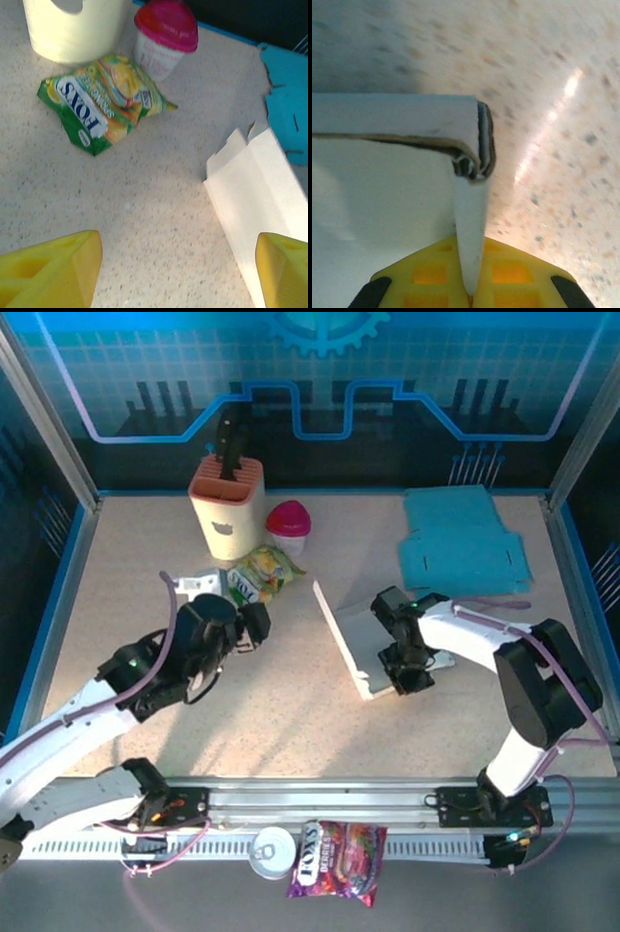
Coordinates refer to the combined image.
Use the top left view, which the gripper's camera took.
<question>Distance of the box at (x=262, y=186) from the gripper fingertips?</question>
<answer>approx 19.0 centimeters</answer>
